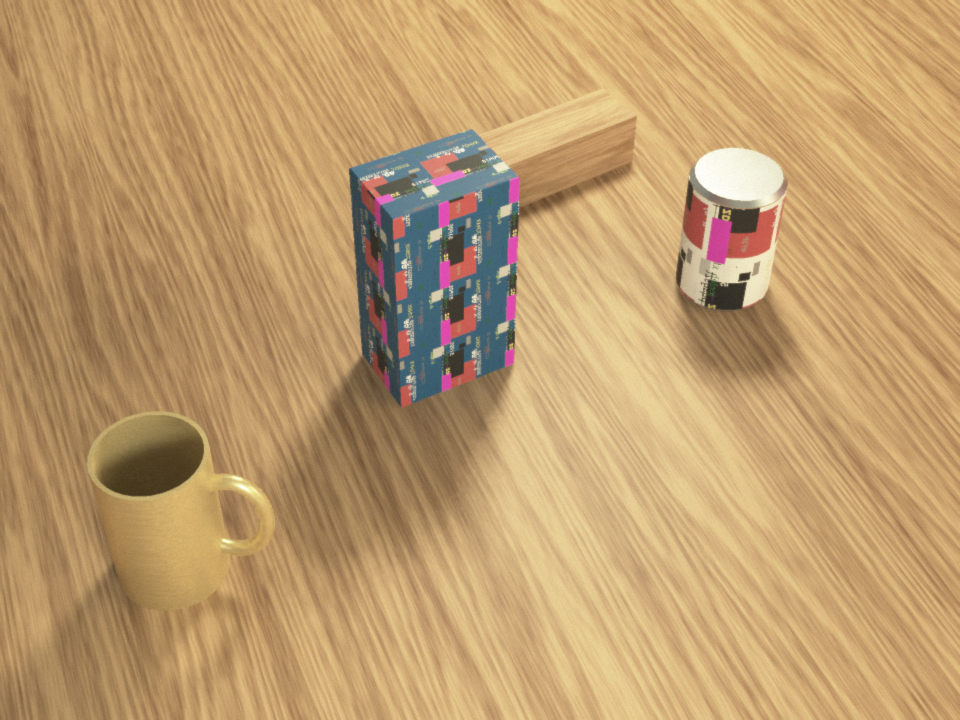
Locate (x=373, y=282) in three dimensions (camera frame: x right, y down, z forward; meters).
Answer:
(-0.075, -0.055, 1.003)

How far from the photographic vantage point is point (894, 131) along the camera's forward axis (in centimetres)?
130.5

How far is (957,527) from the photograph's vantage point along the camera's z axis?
0.969m

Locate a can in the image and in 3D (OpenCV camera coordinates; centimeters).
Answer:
(730, 228), at (18.7, -9.8, 106.4)

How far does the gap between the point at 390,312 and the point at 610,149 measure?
340 mm

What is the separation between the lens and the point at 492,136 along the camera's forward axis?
121.1 centimetres

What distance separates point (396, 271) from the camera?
3.135 ft

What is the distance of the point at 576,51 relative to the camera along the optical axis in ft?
4.593

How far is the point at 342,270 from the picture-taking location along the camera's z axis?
3.803 feet

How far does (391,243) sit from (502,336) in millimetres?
147

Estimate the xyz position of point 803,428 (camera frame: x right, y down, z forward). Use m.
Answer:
(0.235, 0.050, 1.035)

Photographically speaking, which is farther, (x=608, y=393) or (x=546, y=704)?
(x=608, y=393)

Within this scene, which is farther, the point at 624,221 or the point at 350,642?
the point at 624,221

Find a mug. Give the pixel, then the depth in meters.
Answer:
[172,526], 0.862 meters

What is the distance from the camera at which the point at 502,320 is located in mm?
1043

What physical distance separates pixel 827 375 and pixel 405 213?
35.9 centimetres

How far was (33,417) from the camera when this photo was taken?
103.8 cm

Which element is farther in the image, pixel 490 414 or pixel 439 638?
pixel 490 414

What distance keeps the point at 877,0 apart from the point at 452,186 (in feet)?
2.375
